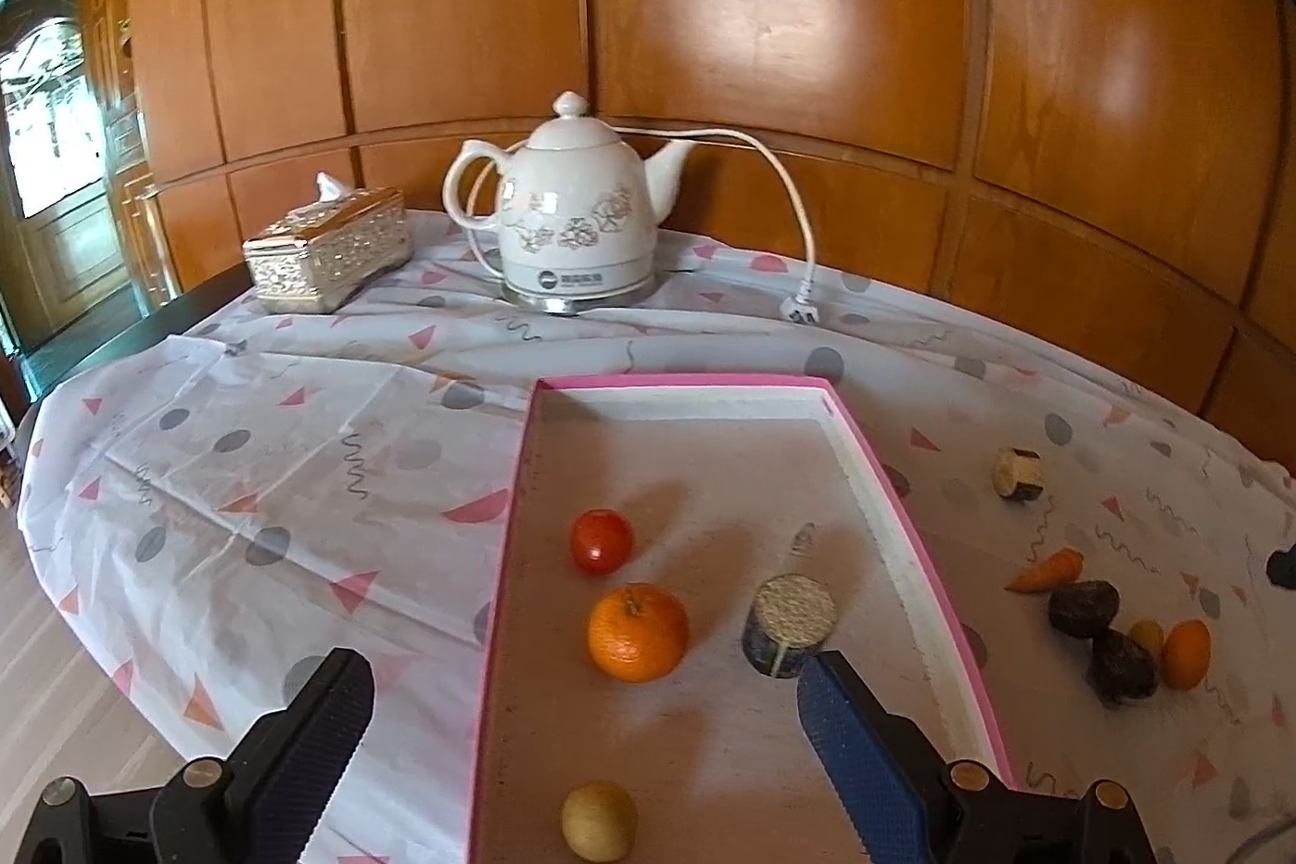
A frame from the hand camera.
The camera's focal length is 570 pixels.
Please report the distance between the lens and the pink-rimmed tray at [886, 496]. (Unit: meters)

about 0.261m

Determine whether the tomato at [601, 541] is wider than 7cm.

no

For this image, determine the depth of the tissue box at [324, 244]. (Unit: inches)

about 20.0in

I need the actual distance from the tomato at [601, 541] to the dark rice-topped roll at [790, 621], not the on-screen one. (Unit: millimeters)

about 90mm

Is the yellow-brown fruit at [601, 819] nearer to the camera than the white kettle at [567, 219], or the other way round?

the yellow-brown fruit

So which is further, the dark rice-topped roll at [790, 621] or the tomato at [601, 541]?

the tomato

